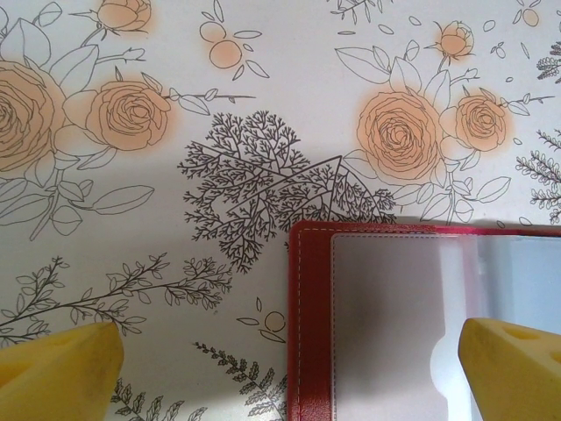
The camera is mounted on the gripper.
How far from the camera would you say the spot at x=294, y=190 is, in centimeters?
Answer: It's roughly 13.0 cm from the lens.
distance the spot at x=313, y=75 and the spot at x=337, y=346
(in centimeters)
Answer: About 10.5 cm, straight-line.
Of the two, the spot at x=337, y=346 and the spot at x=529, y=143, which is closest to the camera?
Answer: The closer one is the spot at x=337, y=346.
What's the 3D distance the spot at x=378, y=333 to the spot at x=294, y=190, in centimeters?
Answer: 6.3 cm
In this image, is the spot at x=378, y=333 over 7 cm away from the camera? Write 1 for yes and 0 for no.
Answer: 1
